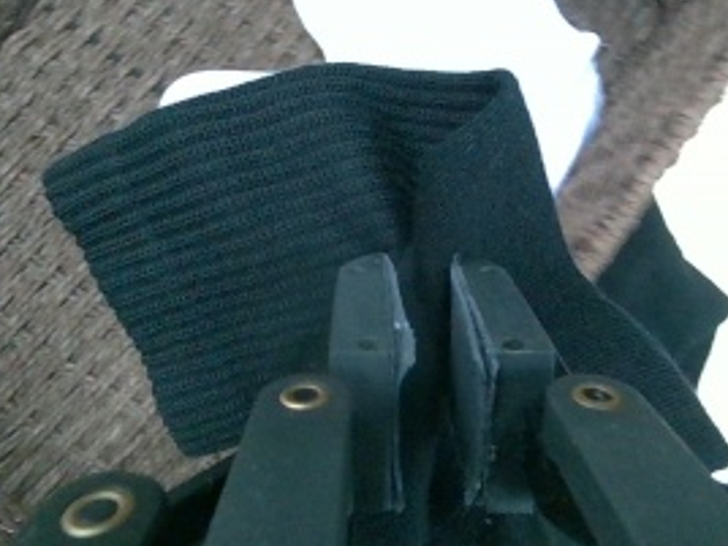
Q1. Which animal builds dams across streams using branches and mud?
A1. The beaver builds dams from branches and mud.

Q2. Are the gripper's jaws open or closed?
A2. The jaws are partly open, with a narrow gap between them.

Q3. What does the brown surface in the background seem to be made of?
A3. It seems to be made of woven wicker or a similar woven material.

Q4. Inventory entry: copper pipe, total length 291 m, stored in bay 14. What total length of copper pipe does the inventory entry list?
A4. The entry lists 291 m of copper pipe.

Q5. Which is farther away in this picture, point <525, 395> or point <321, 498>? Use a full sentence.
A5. Ranking point <525, 395> and point <321, 498> by depth, the farther comes out as point <525, 395>.

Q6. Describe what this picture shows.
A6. A dark gripper reaches toward a piece of dark ribbed fabric lying over a brown woven surface, with bright white areas behind it.

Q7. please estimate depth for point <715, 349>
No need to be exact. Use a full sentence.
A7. The camera depth at point <715, 349> is 32 cm.

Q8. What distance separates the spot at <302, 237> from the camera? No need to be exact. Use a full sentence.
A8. The depth of the spot at <302, 237> is 13 cm.

